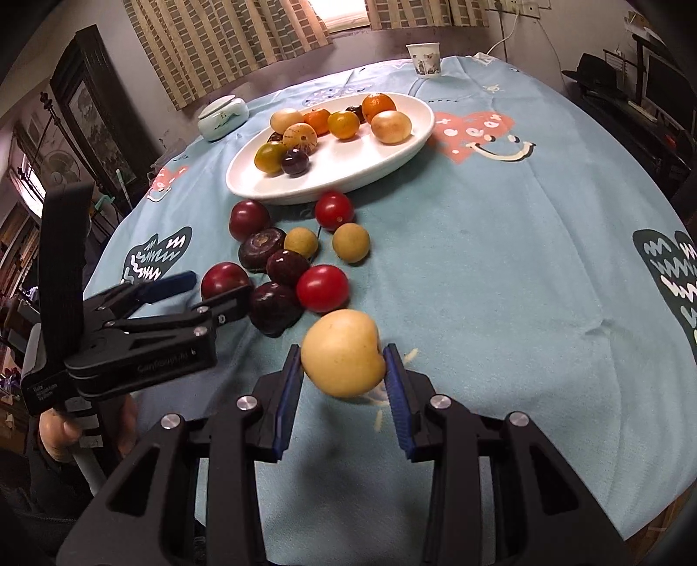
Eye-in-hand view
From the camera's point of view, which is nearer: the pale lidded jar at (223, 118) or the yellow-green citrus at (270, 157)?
yellow-green citrus
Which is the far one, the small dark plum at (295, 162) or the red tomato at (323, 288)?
small dark plum
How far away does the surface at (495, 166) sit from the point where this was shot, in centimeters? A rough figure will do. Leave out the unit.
21
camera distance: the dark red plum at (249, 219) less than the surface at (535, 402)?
No.
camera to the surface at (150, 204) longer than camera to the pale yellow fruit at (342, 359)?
Yes.
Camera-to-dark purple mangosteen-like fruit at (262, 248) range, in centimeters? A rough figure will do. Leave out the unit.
20
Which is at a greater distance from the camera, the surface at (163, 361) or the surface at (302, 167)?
surface at (302, 167)
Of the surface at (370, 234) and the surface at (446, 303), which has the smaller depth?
surface at (446, 303)
